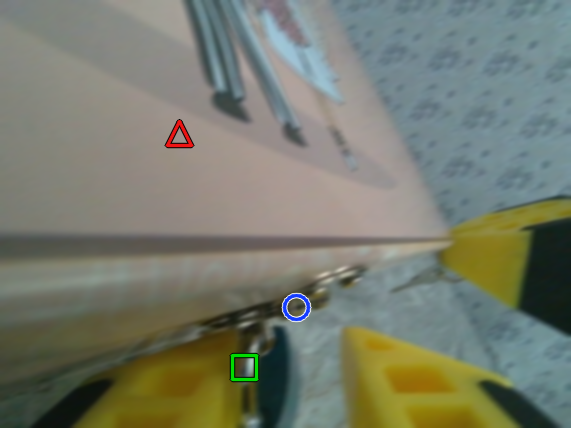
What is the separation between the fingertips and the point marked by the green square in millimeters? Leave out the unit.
26
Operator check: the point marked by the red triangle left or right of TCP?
left
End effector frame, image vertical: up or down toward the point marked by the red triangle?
up
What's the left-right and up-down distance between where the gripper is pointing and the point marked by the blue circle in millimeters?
right 1 / up 22
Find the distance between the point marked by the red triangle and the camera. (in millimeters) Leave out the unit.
53
